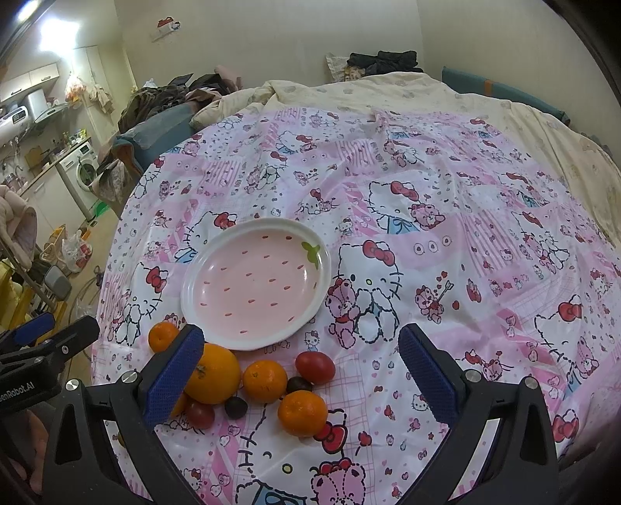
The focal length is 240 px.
how far is it the Hello Kitty sheet seen at (446, 218) to the red tomato seen at (315, 367)
Answer in a sentence.
Answer: Measured point to point, the Hello Kitty sheet seen at (446, 218) and the red tomato seen at (315, 367) are 27.1 centimeters apart.
What distance is there between point (242, 406) and point (499, 200)? Tell me briefly.
Answer: distance from point (242, 406) to point (499, 200) is roughly 49.1 centimeters
Range to point (456, 238)? Tell me briefly.
Answer: The range from the camera to point (456, 238) is 27.2 centimeters.
how far away is the Hello Kitty sheet seen at (446, 218) from the camera in this shot
Answer in a sentence.
Answer: The scene depth at the Hello Kitty sheet seen at (446, 218) is 29.8 centimeters.
If I'm looking through this camera, how far away is the red tomato seen at (315, 367)? Answer in a sentence.
Answer: The red tomato seen at (315, 367) sits 20.1 centimeters from the camera.
Which is farther out, point (340, 80) or point (401, 380)? Answer in a sentence.
Answer: From the camera's viewpoint, the farther of point (340, 80) and point (401, 380) is point (340, 80).
Point (242, 406) vs point (260, 246): is the first one nearer the camera? Return a boolean.
Answer: true
